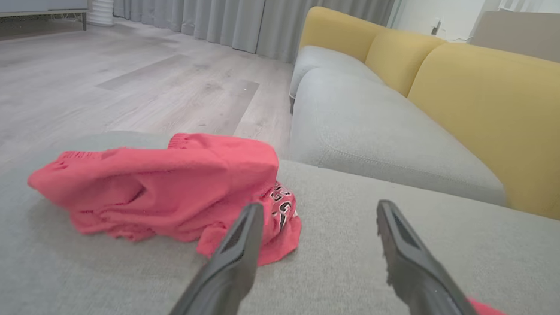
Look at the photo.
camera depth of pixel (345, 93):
110.8 centimetres
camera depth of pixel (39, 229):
26.4 centimetres
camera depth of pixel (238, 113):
171.7 centimetres
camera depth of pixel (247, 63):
306.8 centimetres
